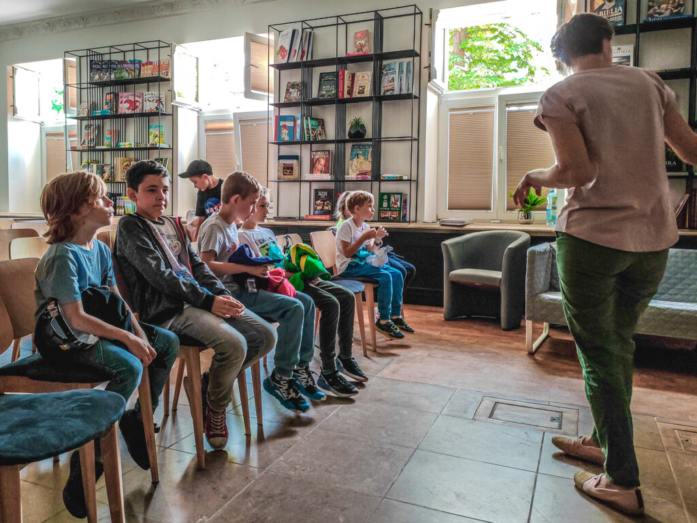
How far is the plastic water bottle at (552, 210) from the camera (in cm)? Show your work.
Endpoints: (551, 189), (551, 226)
Physical span ~ 33.3 cm
Apparent span = 226 - 189 = 37 px
Focal length ~ 560 px
Distance from the camera = focal length * physical span / apparent span = 560 * 33.3 / 37 = 504.0 cm
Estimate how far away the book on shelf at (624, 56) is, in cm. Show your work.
Endpoints: (612, 55), (633, 55)
Physical span ~ 17.2 cm
Apparent span = 633 - 612 = 21 px
Distance from the camera = focal length * physical span / apparent span = 560 * 17.2 / 21 = 458.7 cm
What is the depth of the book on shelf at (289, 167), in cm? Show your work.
Endpoints: (288, 155), (288, 180)
Physical span ~ 27.9 cm
Apparent span = 180 - 155 = 25 px
Distance from the camera = focal length * physical span / apparent span = 560 * 27.9 / 25 = 625.0 cm
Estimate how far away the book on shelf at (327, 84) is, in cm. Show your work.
Endpoints: (327, 71), (327, 98)
Physical span ~ 27.8 cm
Apparent span = 98 - 71 = 27 px
Distance from the camera = focal length * physical span / apparent span = 560 * 27.8 / 27 = 576.6 cm
